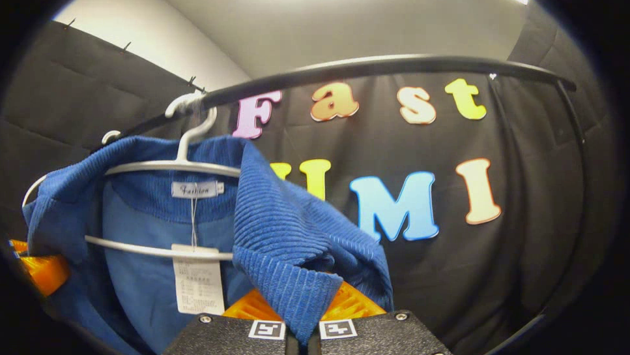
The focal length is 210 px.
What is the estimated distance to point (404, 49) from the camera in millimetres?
1843

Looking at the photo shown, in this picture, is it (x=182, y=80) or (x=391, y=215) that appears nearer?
(x=391, y=215)

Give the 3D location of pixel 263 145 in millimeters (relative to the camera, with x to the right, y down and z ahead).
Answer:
(-234, -163, 919)

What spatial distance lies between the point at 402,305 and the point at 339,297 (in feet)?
2.481

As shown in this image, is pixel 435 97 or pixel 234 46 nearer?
pixel 435 97

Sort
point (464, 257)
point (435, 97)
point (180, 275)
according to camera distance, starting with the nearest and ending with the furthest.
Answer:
point (180, 275) → point (464, 257) → point (435, 97)

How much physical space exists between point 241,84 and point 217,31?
2.385 m

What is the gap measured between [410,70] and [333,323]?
18.6cm

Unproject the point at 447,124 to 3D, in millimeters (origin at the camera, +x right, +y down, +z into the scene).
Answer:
(599, -256, 768)

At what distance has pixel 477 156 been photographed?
68.8 cm

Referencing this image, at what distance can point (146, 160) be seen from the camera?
15.6 centimetres

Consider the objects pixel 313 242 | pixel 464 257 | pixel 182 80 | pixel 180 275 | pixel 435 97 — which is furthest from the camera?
pixel 182 80

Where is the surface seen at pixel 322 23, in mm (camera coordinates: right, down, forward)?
(113, -1776, 1572)

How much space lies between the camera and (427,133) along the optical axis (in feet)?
2.582

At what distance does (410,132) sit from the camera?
807 millimetres

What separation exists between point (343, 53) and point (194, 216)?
8.411 feet

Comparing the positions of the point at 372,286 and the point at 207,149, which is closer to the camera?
the point at 372,286

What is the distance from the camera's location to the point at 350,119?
2.897 feet

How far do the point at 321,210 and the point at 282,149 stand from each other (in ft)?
2.444

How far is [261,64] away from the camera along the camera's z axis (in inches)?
87.56

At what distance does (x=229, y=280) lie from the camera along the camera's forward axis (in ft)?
0.569

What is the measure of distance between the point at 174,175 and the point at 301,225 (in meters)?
0.143

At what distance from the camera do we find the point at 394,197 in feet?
2.478
